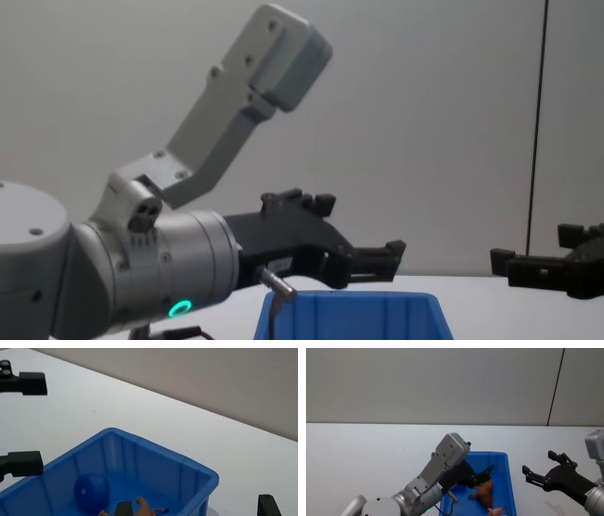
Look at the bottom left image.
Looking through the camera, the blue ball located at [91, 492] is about 36.1 centimeters away.
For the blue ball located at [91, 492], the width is 4.2 centimeters.
